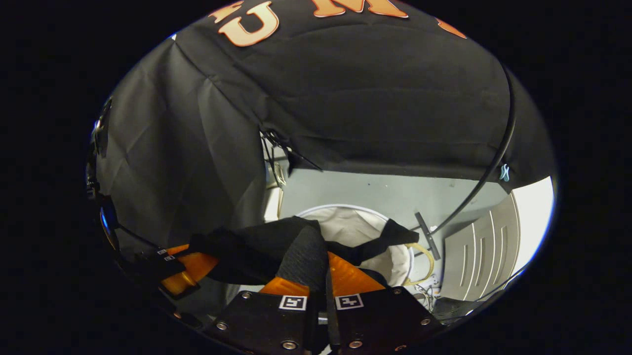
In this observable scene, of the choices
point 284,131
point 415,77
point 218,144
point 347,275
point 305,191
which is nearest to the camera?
point 347,275

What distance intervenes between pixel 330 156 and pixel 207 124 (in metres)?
0.839

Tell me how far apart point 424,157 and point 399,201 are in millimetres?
361

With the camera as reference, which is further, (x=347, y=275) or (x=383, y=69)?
(x=383, y=69)

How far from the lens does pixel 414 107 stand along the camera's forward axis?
554 mm

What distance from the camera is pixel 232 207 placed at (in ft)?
2.939

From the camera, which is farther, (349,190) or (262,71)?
(349,190)

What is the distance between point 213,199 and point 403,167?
4.028 feet

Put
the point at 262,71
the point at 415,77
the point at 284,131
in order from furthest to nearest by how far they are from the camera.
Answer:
the point at 284,131 > the point at 262,71 > the point at 415,77

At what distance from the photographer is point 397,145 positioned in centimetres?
81.4

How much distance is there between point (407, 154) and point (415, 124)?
0.257m

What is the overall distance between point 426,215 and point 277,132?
3.751 feet

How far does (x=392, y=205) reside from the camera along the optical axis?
92.0 cm

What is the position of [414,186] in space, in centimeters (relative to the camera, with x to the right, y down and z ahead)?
(65.9, 4.4, 93.4)

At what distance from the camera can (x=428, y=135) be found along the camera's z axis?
66.1 centimetres

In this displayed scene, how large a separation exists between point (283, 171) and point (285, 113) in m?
0.556

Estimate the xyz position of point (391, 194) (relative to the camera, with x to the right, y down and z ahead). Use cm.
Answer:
(49.4, 10.2, 96.5)

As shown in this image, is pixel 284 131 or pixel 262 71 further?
pixel 284 131

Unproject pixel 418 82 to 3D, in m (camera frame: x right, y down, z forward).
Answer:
(0.423, -0.467, 0.427)

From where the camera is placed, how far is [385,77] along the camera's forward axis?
1.566ft

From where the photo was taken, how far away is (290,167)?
4.239 ft

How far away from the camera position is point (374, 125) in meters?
0.753

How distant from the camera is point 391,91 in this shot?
53.2 centimetres
